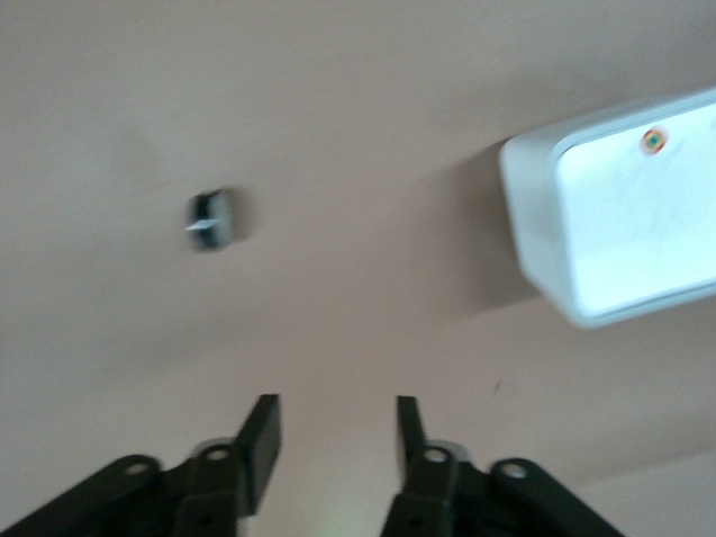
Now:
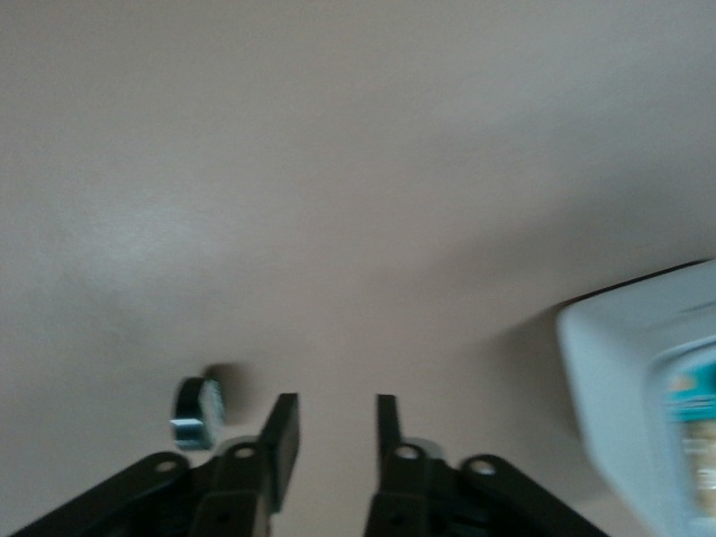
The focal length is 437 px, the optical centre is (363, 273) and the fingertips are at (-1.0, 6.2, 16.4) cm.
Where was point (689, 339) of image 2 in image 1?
[577, 129]
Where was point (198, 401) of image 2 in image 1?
[212, 209]
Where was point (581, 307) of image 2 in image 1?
[518, 137]
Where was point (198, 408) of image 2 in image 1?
[212, 214]
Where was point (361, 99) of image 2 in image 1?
out of view
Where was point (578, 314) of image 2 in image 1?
[515, 142]
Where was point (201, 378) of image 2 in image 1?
[213, 194]
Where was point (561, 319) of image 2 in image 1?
[502, 152]
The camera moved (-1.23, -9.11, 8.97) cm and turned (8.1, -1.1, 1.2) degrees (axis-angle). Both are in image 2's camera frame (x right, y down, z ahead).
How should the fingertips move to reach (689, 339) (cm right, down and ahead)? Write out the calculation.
Match in image 1: (577, 129)
Lens distortion: small
With the camera's turn undone = (577, 129) rotated by (-8.1, 1.1, -1.2) degrees = (577, 190)
Shift in y = 190 - 339 = -149 px
Pixels from centre = 190 - 273 = -83 px
Depth = (focal length * move down - pixels from centre * move ahead) / shift = (437 * (-9.11) - (-83) * 8.97) / (-149) = (-3981.07 - (-744.51)) / (-149) = -3236.56 / (-149) = 21.7 cm
Right of the camera ≈ 16.4 cm
Down from the camera ≈ 3.3 cm
From the fingertips = (right, down, depth) - fingertips = (16.4, 3.3, 21.7) - (-1.0, 6.2, 16.4) = (17.4, -2.9, 5.3) cm
Between the fingers? no
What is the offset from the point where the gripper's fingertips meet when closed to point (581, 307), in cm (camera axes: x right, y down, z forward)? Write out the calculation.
Match in image 1: (518, 137)
Lens distortion: small
With the camera's turn undone = (518, 137) rotated by (-8.1, 1.1, -1.2) degrees = (520, 198)
Shift in y = 198 - 307 = -109 px
Pixels from centre = 198 - 273 = -75 px
Depth = (focal length * move down - pixels from centre * move ahead) / shift = (437 * (-9.11) - (-75) * 8.97) / (-109) = (-3981.07 - (-672.75)) / (-109) = -3308.32 / (-109) = 30.4 cm
Right of the camera = (x - centre x) * depth / focal length = (581 - 363) * 30.4 / 437 = 15.2 cm
Down from the camera = (y - centre y) * depth / focal length = (307 - 273) * 30.4 / 437 = 2.4 cm
From the fingertips = (right, down, depth) - fingertips = (15.2, 2.4, 30.4) - (-1.0, 6.2, 16.4) = (16.2, -3.8, 14.0) cm
Between the fingers? no
